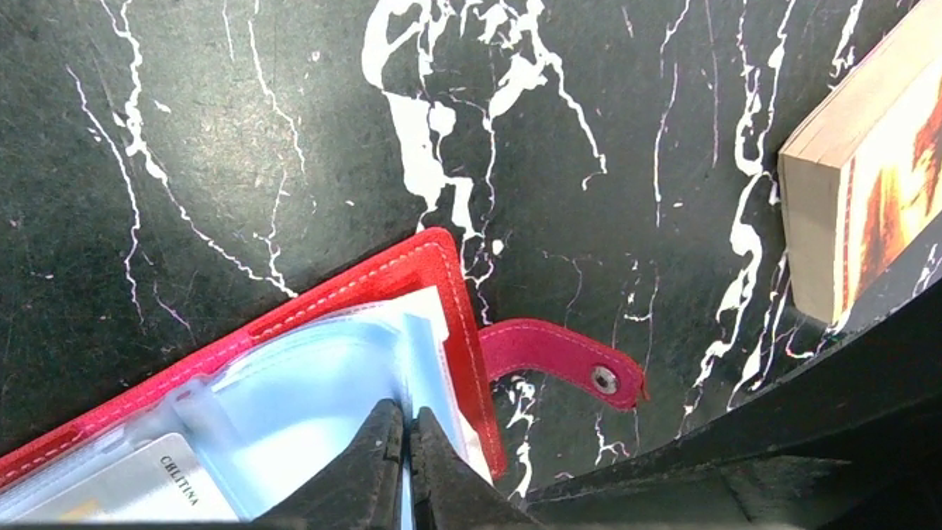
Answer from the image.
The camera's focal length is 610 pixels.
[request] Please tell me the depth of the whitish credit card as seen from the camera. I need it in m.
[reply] 0.143
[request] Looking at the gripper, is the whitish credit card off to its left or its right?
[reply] left
